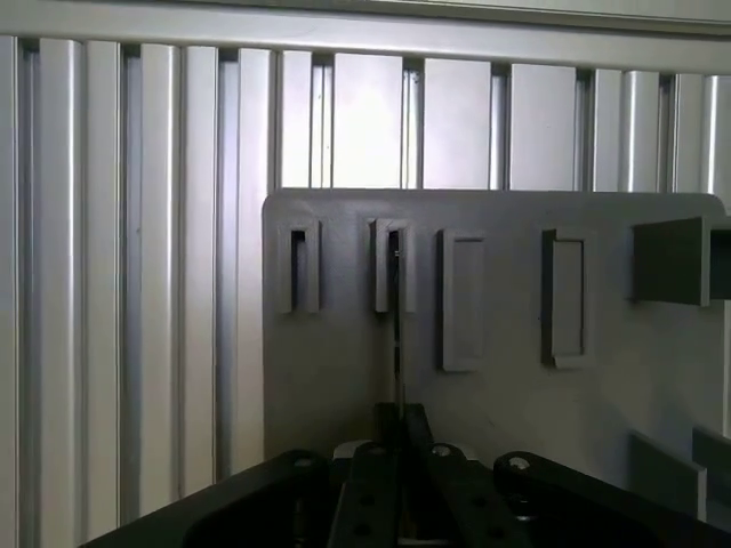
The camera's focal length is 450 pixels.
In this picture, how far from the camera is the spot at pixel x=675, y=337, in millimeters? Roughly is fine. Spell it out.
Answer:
two hundred one millimetres
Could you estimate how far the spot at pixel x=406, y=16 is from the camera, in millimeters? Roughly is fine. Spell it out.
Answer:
one hundred ninety-six millimetres
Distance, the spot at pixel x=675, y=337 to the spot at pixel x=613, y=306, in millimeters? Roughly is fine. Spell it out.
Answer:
thirty-four millimetres
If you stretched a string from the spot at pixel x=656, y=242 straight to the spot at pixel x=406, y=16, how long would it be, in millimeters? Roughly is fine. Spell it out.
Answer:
one hundred forty-three millimetres
